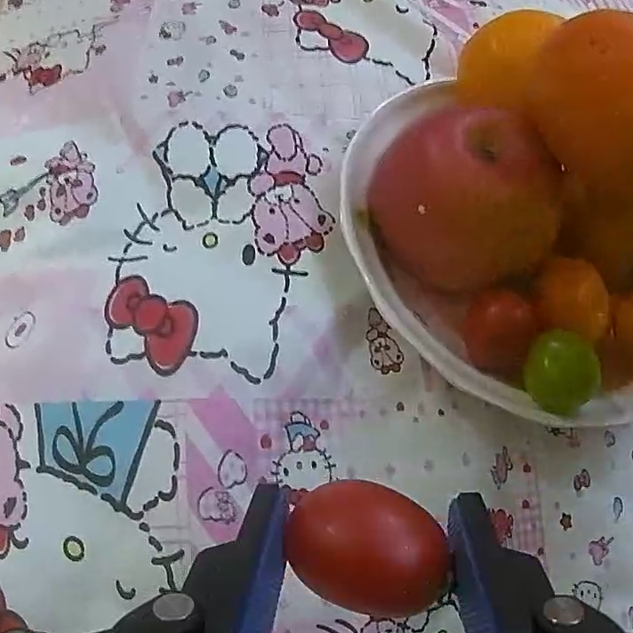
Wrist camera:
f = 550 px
[request] Compared with the red oval tomato @ (x=360, y=544), which side edge of the frame is the red apple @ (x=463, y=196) closer to, right or left?
[reply] right
[request] If the photo were read like a map with north at the top, which of the red oval tomato @ (x=360, y=544) or the red apple would be further north?
[reply] the red apple
[request] If a second camera were placed far out along the first camera's view direction, facing back at it, which object would it see as closer, the red oval tomato @ (x=360, y=544) or the red apple?
[reply] the red apple
[request] From the camera's view, which side of the green fruit @ (x=563, y=368) should you push, right or left, to slide it toward the red apple?
[reply] right
